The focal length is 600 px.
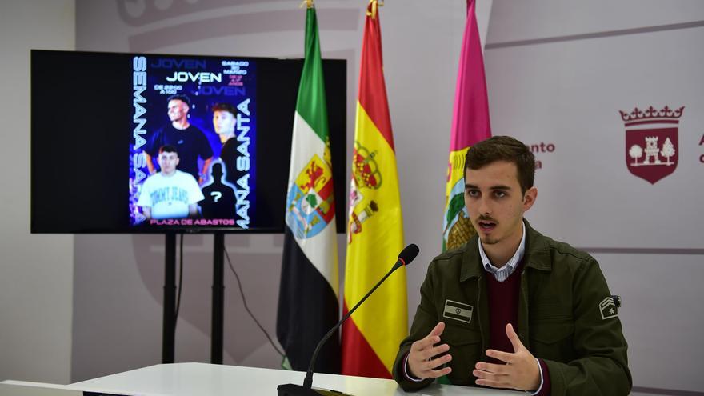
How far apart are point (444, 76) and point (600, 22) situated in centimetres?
84

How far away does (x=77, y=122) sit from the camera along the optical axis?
119 inches

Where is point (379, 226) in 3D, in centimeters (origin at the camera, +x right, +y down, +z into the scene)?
(14, 14, 297)

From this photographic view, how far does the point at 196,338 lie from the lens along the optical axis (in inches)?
148

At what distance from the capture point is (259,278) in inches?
146

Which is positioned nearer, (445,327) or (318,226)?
(445,327)

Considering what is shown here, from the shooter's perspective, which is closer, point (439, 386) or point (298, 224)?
point (439, 386)

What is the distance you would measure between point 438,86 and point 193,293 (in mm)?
1973

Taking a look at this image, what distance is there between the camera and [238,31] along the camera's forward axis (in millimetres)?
3777

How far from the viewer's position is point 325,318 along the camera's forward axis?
2.93 meters

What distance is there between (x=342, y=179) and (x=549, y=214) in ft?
3.58

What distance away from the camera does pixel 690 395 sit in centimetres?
282

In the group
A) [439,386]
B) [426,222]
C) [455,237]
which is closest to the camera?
[439,386]

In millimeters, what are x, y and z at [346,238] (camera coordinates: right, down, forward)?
(-35, 240, 3531)

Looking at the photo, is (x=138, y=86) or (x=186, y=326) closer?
(x=138, y=86)

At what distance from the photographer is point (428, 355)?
152 centimetres

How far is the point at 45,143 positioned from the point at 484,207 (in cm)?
232

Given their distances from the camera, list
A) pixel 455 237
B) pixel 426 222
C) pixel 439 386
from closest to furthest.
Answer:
pixel 439 386 → pixel 455 237 → pixel 426 222

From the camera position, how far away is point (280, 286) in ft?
9.86

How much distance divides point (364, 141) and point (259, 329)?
1.44 metres

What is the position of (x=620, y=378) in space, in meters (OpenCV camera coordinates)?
(0.69, 0.46, 1.53)

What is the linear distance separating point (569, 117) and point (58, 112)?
260 centimetres

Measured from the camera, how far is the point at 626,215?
298 centimetres
